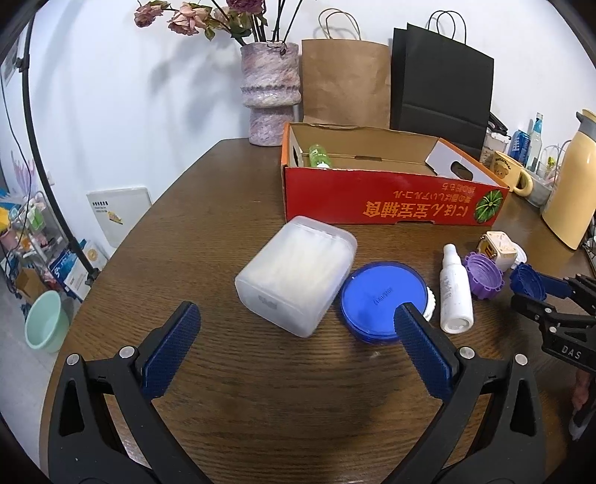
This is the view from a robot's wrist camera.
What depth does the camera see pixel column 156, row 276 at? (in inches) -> Roughly 7.6 in.
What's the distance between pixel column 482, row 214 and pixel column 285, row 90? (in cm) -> Approximately 41.5 cm.
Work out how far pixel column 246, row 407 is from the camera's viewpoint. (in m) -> I'd estimate 0.112 m.
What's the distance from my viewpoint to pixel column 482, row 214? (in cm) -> 24.6 cm, roughly.
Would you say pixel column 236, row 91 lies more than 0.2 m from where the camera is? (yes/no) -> Yes.
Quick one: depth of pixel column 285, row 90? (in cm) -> Estimated at 39.5 cm.
